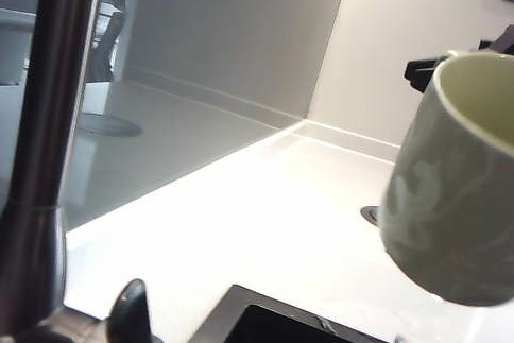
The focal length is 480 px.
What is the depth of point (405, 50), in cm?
129.0
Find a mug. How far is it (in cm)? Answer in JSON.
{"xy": [478, 216], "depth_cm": 21.5}
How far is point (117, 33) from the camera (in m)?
0.404
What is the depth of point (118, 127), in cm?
44.6
